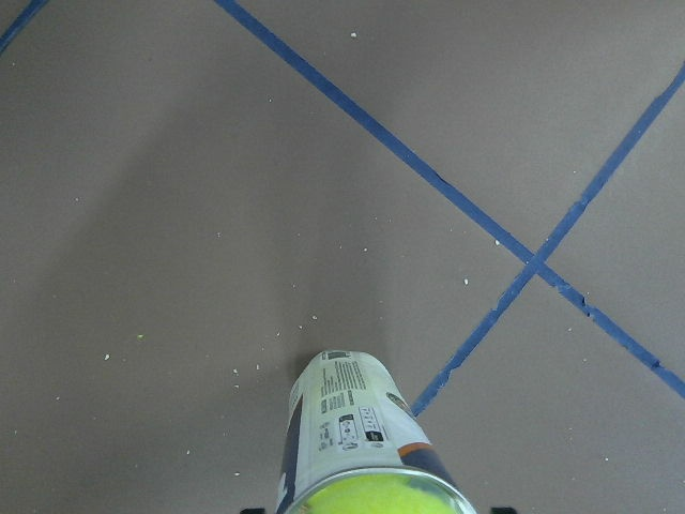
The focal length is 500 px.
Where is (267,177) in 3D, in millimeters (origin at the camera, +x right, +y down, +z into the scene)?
(-56, -60, 366)

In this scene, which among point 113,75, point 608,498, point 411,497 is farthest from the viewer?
point 608,498

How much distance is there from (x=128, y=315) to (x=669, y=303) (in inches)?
16.13

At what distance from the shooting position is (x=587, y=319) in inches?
14.99

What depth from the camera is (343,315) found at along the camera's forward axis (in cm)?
37.1

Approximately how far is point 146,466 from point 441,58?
14.72 inches

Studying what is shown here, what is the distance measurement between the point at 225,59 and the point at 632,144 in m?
0.312

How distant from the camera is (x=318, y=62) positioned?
1.200 feet

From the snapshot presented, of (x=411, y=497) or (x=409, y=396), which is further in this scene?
(x=409, y=396)

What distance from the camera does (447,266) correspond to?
37.4 centimetres

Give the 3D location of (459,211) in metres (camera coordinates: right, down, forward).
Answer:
(0.088, -0.036, 0.373)

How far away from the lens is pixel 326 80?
1.201ft

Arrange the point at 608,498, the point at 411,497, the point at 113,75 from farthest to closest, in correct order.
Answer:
1. the point at 608,498
2. the point at 113,75
3. the point at 411,497

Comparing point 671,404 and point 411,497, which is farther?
point 671,404

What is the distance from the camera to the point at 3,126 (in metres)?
0.355

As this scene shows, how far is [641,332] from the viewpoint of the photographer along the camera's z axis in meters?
0.383

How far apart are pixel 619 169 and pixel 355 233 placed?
0.207 metres

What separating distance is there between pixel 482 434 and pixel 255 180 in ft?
0.844

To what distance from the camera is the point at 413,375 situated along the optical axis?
1.231ft

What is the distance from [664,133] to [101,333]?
1.473 feet

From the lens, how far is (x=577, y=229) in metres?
0.378

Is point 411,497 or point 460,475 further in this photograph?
point 460,475

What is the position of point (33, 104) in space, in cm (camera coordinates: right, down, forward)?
(-22.2, -11.1, 35.6)
